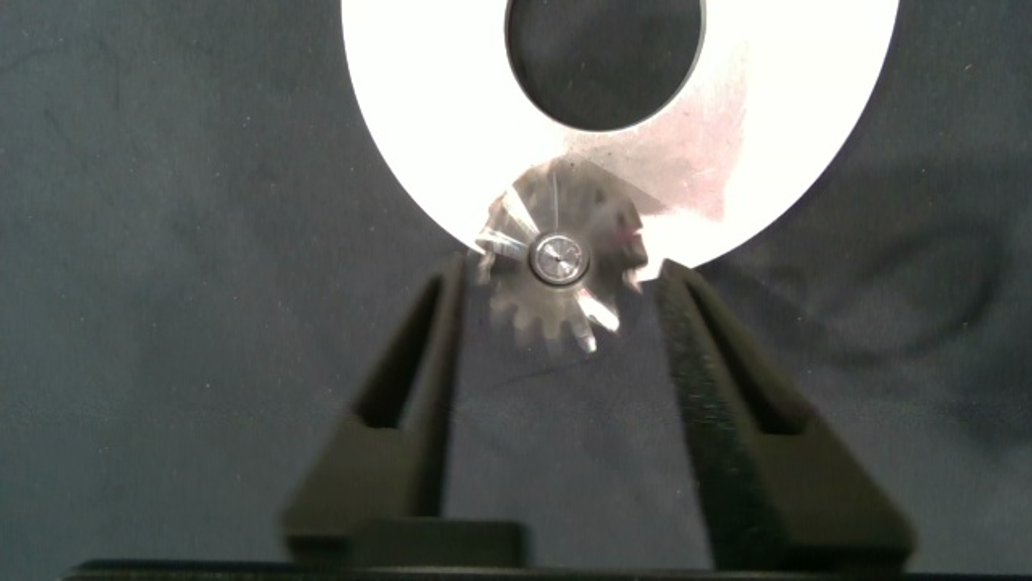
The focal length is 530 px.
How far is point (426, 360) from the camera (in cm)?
9.3
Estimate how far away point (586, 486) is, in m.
0.193
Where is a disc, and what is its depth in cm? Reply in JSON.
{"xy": [729, 152], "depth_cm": 14.1}
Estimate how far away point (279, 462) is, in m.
0.203
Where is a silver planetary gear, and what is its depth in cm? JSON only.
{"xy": [560, 234], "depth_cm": 11.5}
